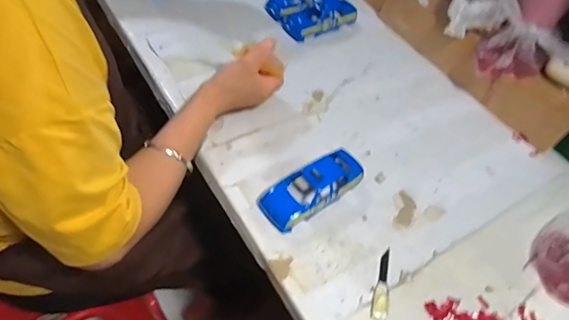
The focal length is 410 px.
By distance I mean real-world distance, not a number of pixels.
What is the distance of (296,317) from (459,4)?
48.8 centimetres

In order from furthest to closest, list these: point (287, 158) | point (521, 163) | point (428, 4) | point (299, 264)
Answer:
point (428, 4), point (521, 163), point (287, 158), point (299, 264)

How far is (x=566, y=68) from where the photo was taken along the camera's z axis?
56.9 cm

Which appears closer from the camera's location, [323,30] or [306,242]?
[306,242]

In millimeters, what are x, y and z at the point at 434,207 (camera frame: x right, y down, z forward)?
(179, 57, 499)

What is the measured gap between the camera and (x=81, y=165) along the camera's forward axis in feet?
1.048

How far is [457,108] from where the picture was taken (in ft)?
2.011

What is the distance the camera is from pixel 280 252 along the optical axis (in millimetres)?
438

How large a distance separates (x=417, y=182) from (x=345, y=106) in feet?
0.489

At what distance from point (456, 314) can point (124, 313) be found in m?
0.689

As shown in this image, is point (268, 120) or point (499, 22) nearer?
point (268, 120)

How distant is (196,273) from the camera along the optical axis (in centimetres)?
67.8

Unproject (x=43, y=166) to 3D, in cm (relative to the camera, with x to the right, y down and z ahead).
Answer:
(-18.2, 0.5, 29.7)

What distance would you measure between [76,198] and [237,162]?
0.697 ft

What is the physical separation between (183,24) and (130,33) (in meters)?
0.087

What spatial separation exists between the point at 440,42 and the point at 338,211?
0.346 meters

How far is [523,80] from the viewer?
58.2 centimetres

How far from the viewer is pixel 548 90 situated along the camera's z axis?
0.566m

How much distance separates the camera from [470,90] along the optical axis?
634mm

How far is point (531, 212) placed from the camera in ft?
1.711

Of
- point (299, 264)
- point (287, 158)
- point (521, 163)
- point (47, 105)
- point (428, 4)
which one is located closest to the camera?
point (47, 105)

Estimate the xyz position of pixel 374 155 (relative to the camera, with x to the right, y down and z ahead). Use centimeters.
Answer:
(11.7, -0.6, 53.9)

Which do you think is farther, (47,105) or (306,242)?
(306,242)
